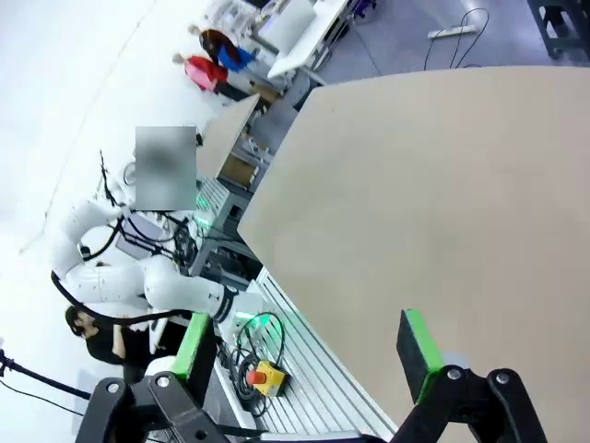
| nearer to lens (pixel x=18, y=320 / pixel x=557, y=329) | pixel x=557, y=329 |
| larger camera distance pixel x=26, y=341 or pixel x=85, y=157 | pixel x=85, y=157 |
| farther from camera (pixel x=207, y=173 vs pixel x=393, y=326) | pixel x=207, y=173 |
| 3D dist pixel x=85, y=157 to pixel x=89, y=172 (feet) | 0.8 |
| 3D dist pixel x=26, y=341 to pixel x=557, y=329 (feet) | 12.2 |
